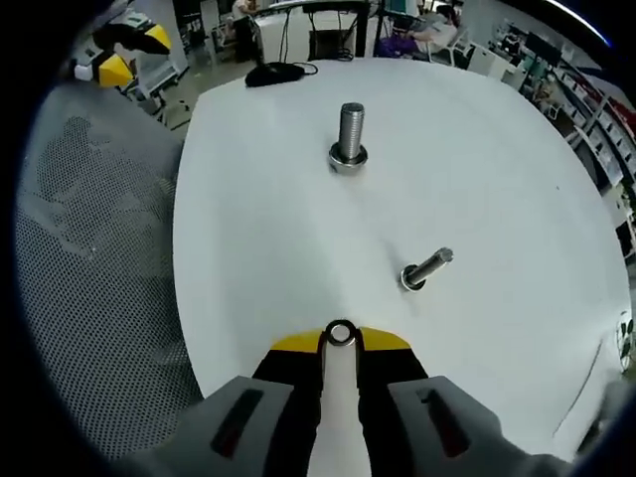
[request] How far into the scene is the white table at pixel [497, 179], counting from the camera? I need it in inches. Write 'missing' for anything that's not in the picture.
[reply] Looks like 8.1 inches.
[request] Give a pixel on a washer, and its distance along the optical axis in inches. Write 'missing' for anything that's not in the picture.
[reply] [341, 334], 5.1 inches
[request] Point [362, 103] — depth? I need it in inches.
[reply] Roughly 10.1 inches from the viewpoint.
